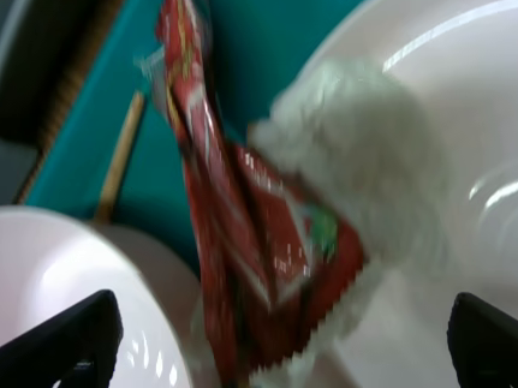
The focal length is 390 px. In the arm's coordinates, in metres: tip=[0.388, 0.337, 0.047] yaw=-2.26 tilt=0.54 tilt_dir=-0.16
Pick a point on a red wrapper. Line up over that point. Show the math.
Red wrapper: at (279, 249)
Where the gripper would land: (283, 311)
Error right in the picture ≈ -0.001 m
Error up in the picture ≈ 0.016 m
Picture right, in the arm's axes = (cos(yaw), sin(yaw)) = (cos(-2.26), sin(-2.26)) = (-0.636, -0.772)
Picture up, in the arm's axes = (-sin(yaw), cos(yaw)) = (0.772, -0.636)
Move = error right × picture right + error up × picture up = -0.001 × (-0.636, -0.772) + 0.016 × (0.772, -0.636) = (0.013, -0.009) m
Target = tip + move = (0.388, 0.337) + (0.013, -0.009) = (0.401, 0.328) m
Length of the move = √(0.013² + (-0.009)²) = 0.016 m
Lined up before the move (within 0.02 m)? 0.016 < 0.02, so yes
